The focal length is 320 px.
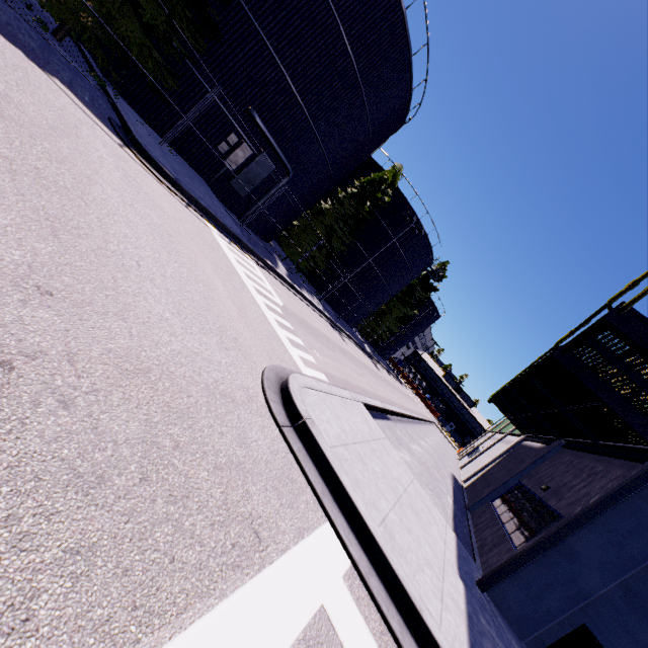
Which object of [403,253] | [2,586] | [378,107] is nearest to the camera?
[2,586]

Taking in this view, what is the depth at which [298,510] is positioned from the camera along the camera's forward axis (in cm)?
368

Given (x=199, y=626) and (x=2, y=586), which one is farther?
(x=199, y=626)

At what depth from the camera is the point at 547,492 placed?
33.7 ft

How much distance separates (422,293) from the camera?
4716 cm

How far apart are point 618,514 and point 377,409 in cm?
731

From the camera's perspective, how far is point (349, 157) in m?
20.1

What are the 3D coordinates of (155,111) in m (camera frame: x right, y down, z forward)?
(-7.11, -8.95, 13.67)

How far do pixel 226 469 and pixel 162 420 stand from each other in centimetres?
78

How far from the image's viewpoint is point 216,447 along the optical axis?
3252 millimetres

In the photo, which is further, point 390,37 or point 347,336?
point 347,336

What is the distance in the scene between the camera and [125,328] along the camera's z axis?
11.0ft

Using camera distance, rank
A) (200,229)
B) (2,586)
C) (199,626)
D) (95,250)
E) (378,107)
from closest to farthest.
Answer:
1. (2,586)
2. (199,626)
3. (95,250)
4. (200,229)
5. (378,107)

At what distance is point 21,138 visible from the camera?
14.0 feet

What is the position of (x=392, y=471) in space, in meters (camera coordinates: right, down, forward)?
(1.55, 3.35, 7.36)

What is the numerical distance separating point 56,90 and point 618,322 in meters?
11.6

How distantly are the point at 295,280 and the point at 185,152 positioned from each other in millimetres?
9539

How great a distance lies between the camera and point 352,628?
10.2ft

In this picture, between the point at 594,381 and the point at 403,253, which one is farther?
the point at 403,253

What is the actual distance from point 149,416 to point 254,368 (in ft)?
9.00

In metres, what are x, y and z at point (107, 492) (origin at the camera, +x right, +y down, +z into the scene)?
(-1.37, 1.07, 2.06)

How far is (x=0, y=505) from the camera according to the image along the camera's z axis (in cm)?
159

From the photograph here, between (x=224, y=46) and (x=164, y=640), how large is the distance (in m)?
17.8
